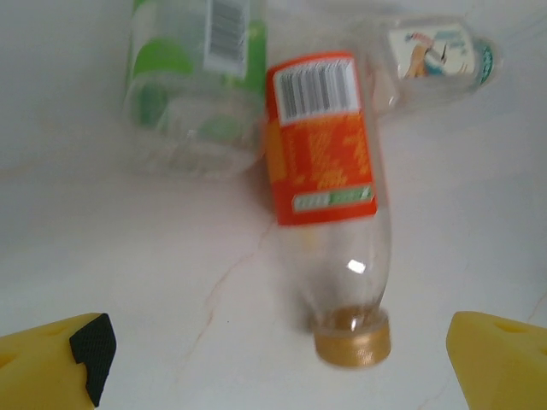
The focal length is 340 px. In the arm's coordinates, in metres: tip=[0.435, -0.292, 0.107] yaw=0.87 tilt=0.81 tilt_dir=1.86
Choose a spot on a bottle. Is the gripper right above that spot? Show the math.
Bottle: pixel (326, 171)
Spot straight below the gripper: (195, 306)
Offset right in the picture ≈ 0.040 m
Offset up in the picture ≈ 0.060 m
Picture right, in the arm's axes = (cos(yaw), sin(yaw)) = (cos(0.87), sin(0.87)) = (0.645, 0.764)
Picture up, in the arm's axes = (-sin(yaw), cos(yaw)) = (-0.764, 0.645)
Move = offset right × picture right + offset up × picture up = 0.040 × (0.645, 0.764) + 0.060 × (-0.764, 0.645) = (-0.020, 0.069) m
New position = tip + move = (0.435, -0.292) + (-0.020, 0.069) = (0.415, -0.223) m
Distance to move = √((-0.020)² + 0.069²) = 0.072 m
Lined up (within 0.02 m)? 0.072 ≥ 0.02, so no
